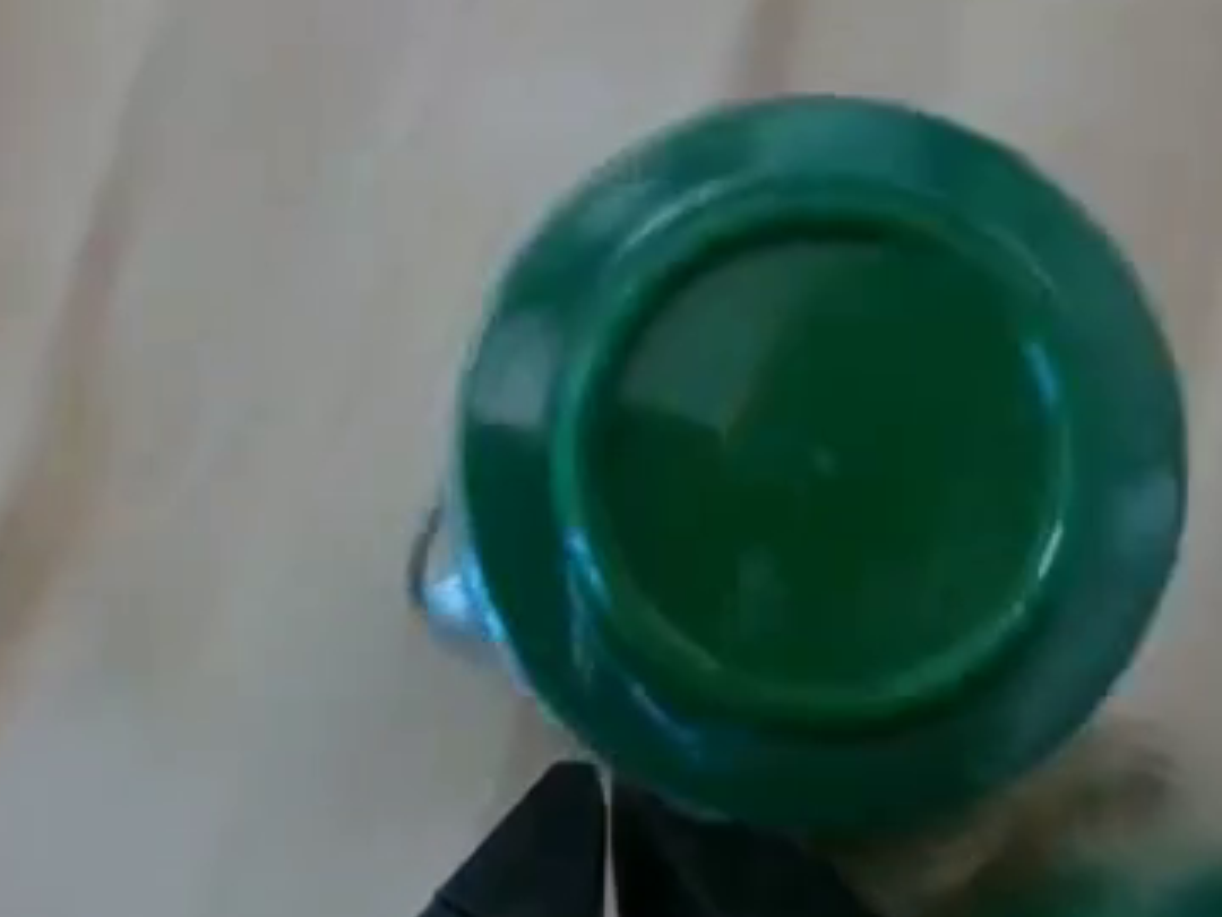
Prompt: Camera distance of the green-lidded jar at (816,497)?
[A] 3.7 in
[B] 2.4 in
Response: B

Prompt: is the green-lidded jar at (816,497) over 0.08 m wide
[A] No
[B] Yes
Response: A

